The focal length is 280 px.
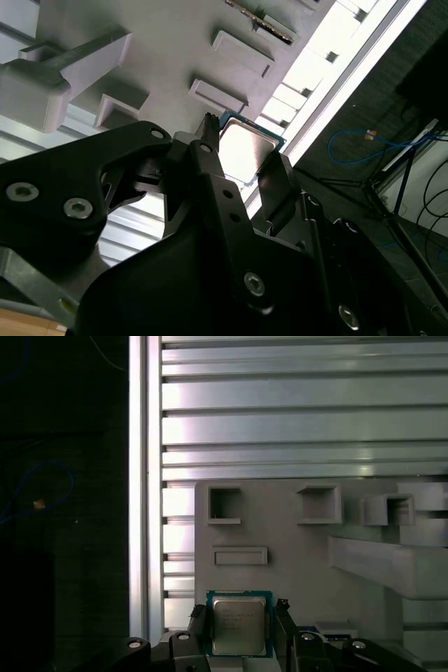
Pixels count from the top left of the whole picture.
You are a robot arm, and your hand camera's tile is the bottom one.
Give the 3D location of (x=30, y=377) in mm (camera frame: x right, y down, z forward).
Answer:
(-854, -578, 1216)

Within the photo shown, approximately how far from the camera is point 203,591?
0.961ft

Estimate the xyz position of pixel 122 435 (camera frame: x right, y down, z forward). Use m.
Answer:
(-0.427, -0.308, 1.179)

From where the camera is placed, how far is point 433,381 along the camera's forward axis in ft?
1.009

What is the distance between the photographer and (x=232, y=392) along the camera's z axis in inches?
12.29

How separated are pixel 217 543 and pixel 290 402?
17.8 cm

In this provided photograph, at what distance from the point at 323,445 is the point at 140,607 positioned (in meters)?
0.268

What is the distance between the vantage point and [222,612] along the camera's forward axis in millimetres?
153

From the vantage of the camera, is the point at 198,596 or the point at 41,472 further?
the point at 41,472

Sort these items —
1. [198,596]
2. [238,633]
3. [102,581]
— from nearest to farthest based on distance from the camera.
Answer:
[238,633] < [198,596] < [102,581]

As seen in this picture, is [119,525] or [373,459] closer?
[373,459]

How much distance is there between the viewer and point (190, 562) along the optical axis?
0.302 m

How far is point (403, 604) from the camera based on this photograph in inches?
11.64

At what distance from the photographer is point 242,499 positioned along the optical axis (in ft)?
0.984

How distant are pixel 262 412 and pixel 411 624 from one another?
28.4 cm

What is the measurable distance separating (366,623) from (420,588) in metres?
0.161

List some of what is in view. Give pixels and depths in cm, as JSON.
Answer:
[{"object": "ribbed metal counter", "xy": [301, 427], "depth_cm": 30.8}, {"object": "fixture plate", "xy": [280, 518], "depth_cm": 29.6}, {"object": "cpu", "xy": [239, 626], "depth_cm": 15.1}]

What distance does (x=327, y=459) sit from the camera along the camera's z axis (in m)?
0.306
